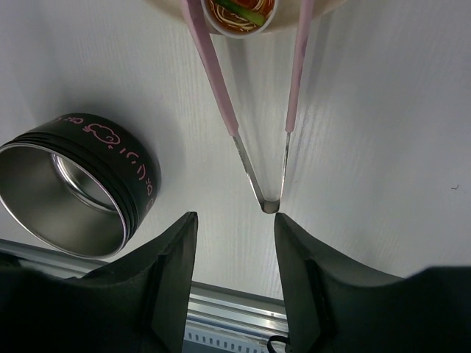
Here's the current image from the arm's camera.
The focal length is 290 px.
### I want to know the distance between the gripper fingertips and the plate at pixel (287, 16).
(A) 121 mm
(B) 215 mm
(A) 121 mm

